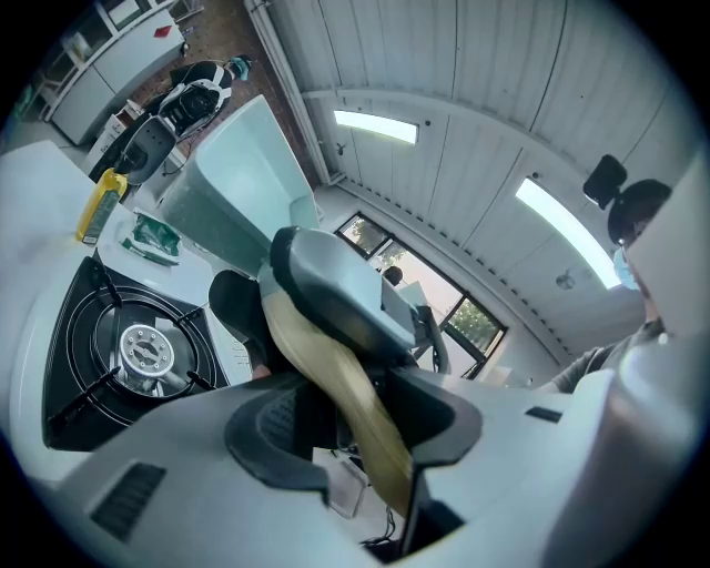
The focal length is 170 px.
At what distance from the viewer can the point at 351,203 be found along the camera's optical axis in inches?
133.94

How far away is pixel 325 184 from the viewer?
11.618 feet

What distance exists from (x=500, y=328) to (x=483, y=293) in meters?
0.903

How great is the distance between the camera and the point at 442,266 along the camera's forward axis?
2.851 metres

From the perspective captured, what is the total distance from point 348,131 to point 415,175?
4.578 feet

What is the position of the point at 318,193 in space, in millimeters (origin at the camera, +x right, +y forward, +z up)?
(-817, 3615, 2150)

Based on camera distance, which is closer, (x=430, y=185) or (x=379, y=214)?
(x=430, y=185)

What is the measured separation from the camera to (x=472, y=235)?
2.149m

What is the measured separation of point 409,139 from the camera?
1.340 metres

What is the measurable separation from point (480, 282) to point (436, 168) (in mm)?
1947

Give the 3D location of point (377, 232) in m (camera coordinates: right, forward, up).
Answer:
(0.497, 3.359, 1.086)

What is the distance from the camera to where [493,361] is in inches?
89.92

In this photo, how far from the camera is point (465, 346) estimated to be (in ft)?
8.497

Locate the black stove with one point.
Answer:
[68,367]

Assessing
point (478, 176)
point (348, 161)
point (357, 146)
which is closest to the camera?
point (478, 176)

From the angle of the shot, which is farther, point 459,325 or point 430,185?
point 459,325

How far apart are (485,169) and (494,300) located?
6.855ft

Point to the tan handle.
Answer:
[346,389]

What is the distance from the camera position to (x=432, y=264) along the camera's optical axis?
3.039m
